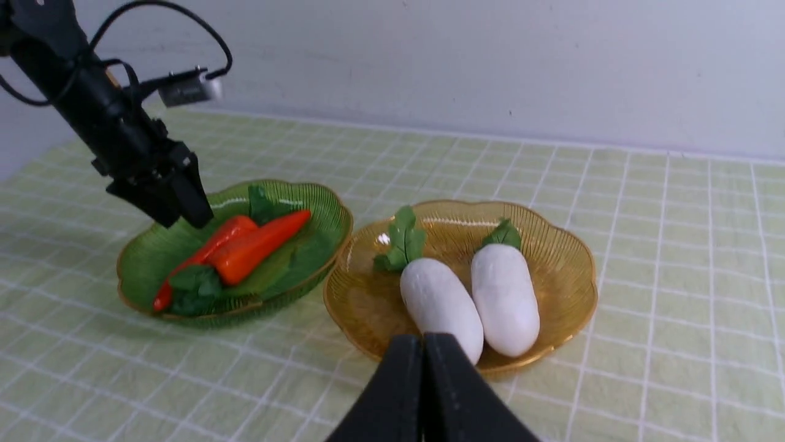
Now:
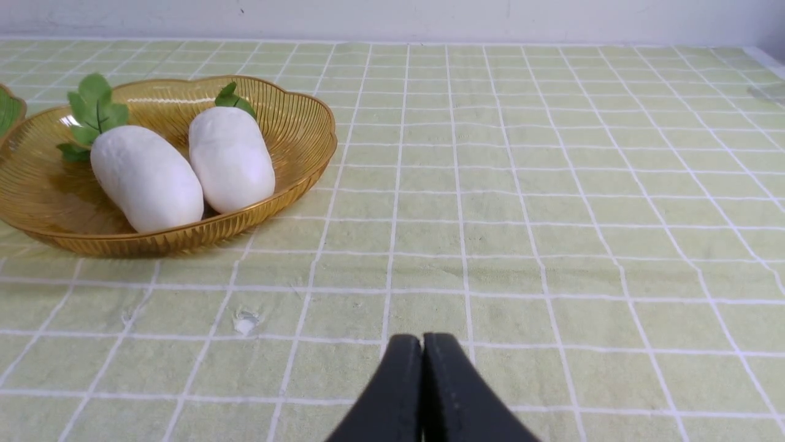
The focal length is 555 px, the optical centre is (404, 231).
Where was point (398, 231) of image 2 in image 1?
[649, 396]
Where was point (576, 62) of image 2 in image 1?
out of view
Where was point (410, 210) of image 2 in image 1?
[662, 373]
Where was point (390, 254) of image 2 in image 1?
[641, 424]
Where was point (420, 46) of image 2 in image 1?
[681, 158]
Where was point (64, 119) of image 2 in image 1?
[379, 237]
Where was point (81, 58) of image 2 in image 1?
[378, 149]
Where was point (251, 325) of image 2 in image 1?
out of view
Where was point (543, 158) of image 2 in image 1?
out of view
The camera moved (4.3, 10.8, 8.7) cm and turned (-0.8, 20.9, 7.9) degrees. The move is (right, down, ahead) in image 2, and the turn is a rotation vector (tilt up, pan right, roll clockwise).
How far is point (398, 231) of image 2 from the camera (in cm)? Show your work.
Match in image 1: (649, 396)
Lens distortion: small
With the camera's turn undone = (649, 396) rotated by (0.8, -20.9, -7.9) degrees = (450, 354)
Parallax in y = 354 - 231 = 123 px
Pixels from centre = 354 - 231 = 123 px
Depth = (focal length · move down - pixels from centre · move ahead) / parallax = (555 · 10.8 - 123 · 8.7) / 123 = (5994 - 1070.1) / 123 = 4923.9 / 123 = 40.0 cm
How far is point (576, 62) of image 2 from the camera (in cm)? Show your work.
Match in image 1: out of view, so can't triangulate
Estimated depth ≈ 69.7 cm
